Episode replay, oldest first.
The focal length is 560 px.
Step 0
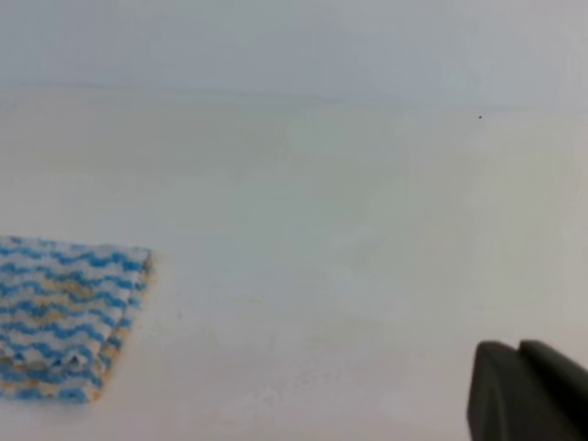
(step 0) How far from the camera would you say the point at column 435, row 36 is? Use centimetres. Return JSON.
{"value_cm": 59.6}
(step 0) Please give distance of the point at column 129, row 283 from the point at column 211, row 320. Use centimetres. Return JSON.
{"value_cm": 6.3}
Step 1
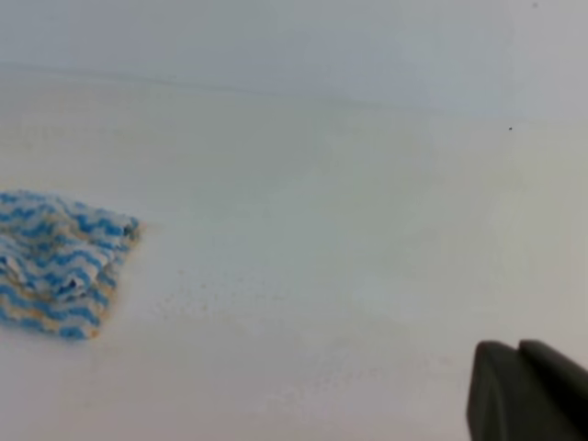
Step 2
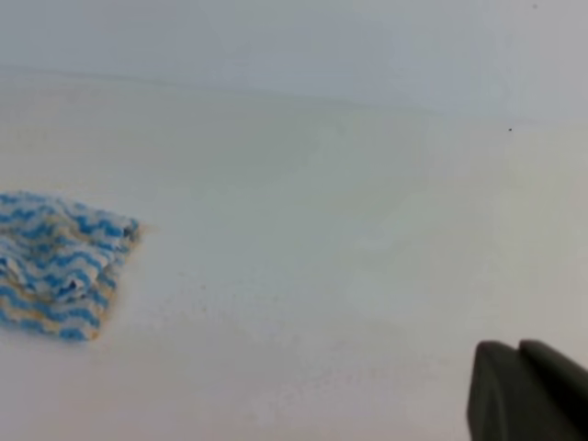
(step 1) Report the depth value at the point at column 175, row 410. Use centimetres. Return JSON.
{"value_cm": 29.9}
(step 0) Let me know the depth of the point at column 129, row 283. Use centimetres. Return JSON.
{"value_cm": 38.3}
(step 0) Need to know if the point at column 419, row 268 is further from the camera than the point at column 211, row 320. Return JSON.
{"value": true}
